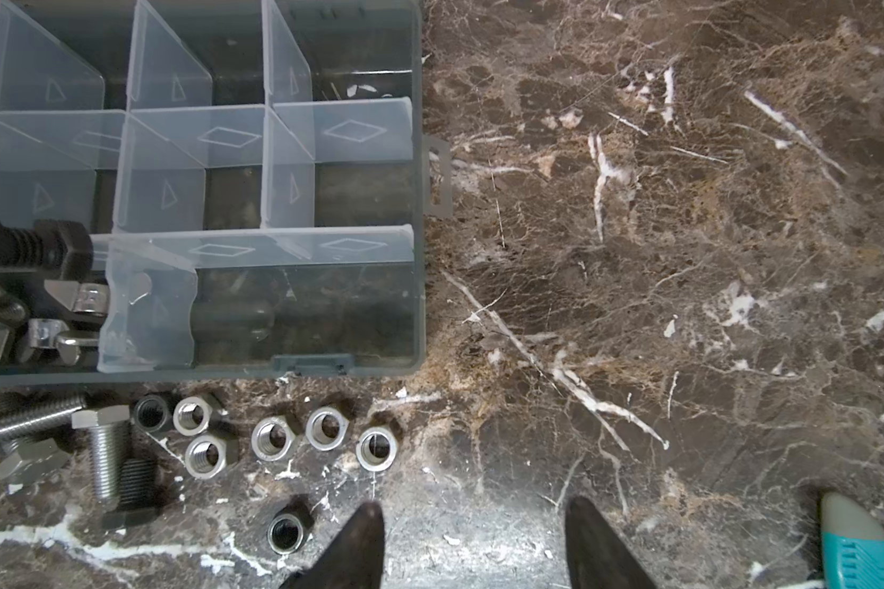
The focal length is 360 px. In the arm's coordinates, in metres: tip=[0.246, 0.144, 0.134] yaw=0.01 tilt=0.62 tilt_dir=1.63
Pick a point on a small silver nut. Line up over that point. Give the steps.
Small silver nut: at (195, 414)
Going straight down, the gripper lands at: (479, 437)
Offset right in the picture ≈ -0.175 m
Offset up in the picture ≈ 0.013 m
Picture right, in the arm's axes = (cos(yaw), sin(yaw)) = (cos(0.01), sin(0.01)) = (1.000, 0.010)
Picture up, in the arm's axes = (-sin(yaw), cos(yaw)) = (-0.010, 1.000)
Move = offset right × picture right + offset up × picture up = -0.175 × (1.000, 0.010) + 0.013 × (-0.010, 1.000) = (-0.175, 0.011) m
Target = tip + move = (0.246, 0.144) + (-0.175, 0.011) = (0.071, 0.155) m
Length of the move = √((-0.175)² + 0.011²) = 0.175 m
Lined up to begin with (within 0.02 m)? 0.175 ≥ 0.02, so no
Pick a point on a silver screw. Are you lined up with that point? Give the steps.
Silver screw: at (106, 421)
Going straight down, the gripper lands at: (479, 437)
Offset right in the picture ≈ -0.208 m
Offset up in the picture ≈ 0.012 m
Picture right, in the arm's axes = (cos(yaw), sin(yaw)) = (cos(0.01), sin(0.01)) = (1.000, 0.010)
Picture up, in the arm's axes = (-sin(yaw), cos(yaw)) = (-0.010, 1.000)
Move = offset right × picture right + offset up × picture up = -0.208 × (1.000, 0.010) + 0.012 × (-0.010, 1.000) = (-0.208, 0.010) m
Target = tip + move = (0.246, 0.144) + (-0.208, 0.010) = (0.038, 0.154) m
Length of the move = √((-0.208)² + 0.010²) = 0.208 m
Lined up (within 0.02 m)? 0.208 ≥ 0.02, so no
